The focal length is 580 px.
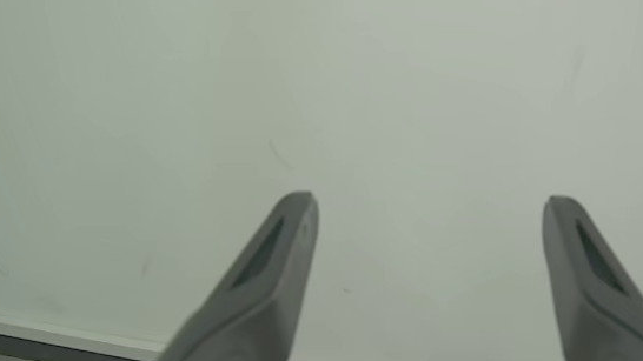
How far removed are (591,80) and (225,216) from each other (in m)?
0.461

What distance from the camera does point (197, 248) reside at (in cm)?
77.6

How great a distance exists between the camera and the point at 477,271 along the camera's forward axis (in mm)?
637

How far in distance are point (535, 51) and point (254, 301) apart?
509 millimetres

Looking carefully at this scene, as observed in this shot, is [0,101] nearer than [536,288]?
No

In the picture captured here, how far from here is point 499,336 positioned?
2.167 feet

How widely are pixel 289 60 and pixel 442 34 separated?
0.170 meters

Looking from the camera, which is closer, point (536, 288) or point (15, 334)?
point (536, 288)

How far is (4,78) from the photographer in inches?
30.83

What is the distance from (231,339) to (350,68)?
1.787ft

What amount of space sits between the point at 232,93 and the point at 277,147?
0.077 m

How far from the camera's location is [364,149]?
2.072 ft

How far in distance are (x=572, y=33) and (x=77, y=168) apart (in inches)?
24.79

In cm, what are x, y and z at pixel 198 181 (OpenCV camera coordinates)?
(-15.0, 0.1, 73.2)

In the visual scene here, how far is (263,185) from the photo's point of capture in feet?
2.296

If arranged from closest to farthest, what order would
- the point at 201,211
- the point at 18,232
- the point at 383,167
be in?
1. the point at 383,167
2. the point at 201,211
3. the point at 18,232

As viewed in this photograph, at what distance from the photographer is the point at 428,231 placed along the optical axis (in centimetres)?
64.1

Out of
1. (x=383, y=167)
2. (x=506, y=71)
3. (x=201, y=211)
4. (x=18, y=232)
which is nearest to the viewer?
(x=506, y=71)

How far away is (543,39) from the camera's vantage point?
0.514 meters

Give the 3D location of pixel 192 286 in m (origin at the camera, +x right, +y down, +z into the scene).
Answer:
(-0.172, 0.141, 0.804)

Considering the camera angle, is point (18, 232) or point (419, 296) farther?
point (18, 232)

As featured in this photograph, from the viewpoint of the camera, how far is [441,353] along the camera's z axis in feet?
2.301

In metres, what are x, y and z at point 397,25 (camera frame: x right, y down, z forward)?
(0.072, -0.156, 0.565)
